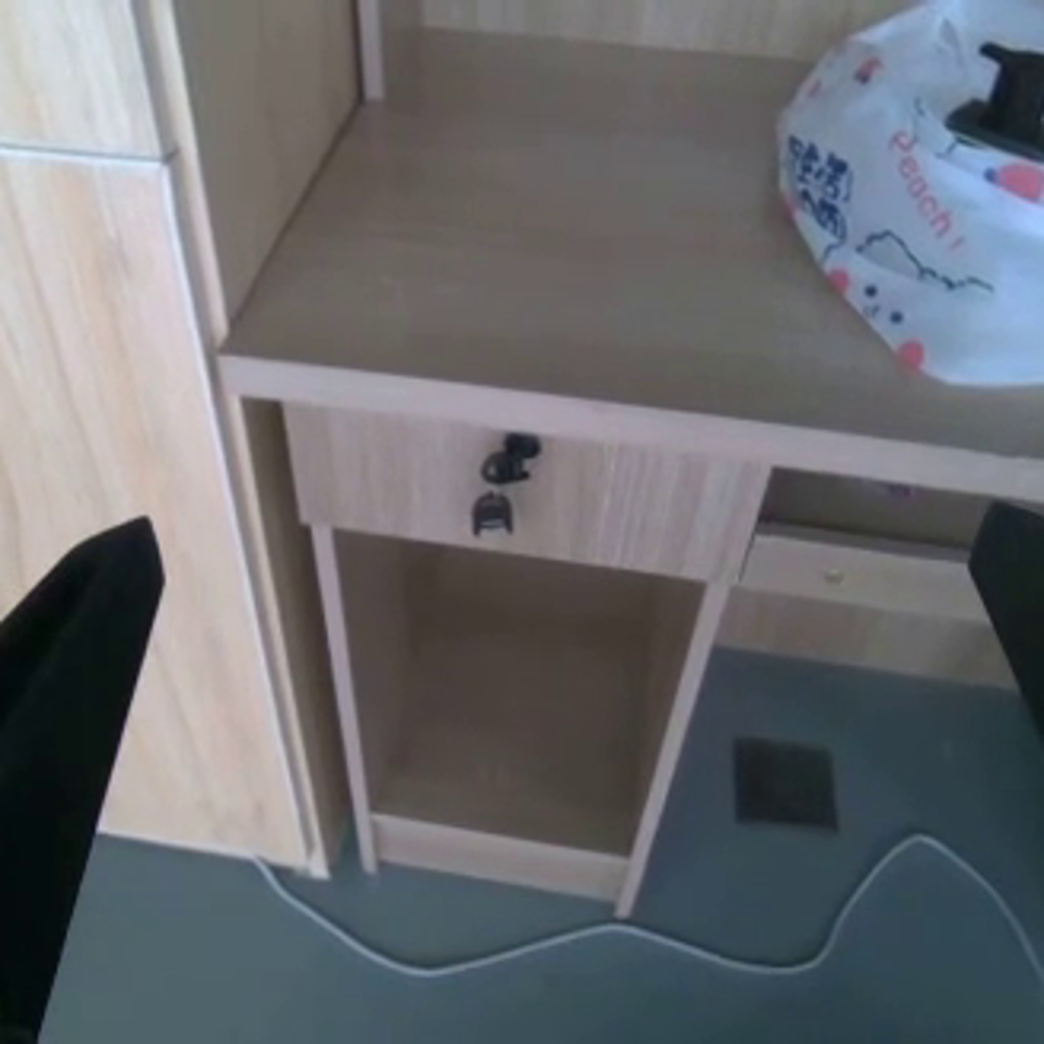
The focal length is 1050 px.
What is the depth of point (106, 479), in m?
0.62
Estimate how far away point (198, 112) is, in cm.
47.3
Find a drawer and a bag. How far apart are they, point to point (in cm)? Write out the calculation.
Drawer: pixel (625, 507), depth ≈ 59.0 cm
Bag: pixel (1013, 265), depth ≈ 50.8 cm
Offset in the image plane ≈ 21.1 cm
Depth offset = 59.0 - 50.8 = 8.2 cm
Total distance = √(offset in the image plane² + depth offset²) = √(21.1² + 8.2²) = 22.6 cm
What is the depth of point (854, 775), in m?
1.07
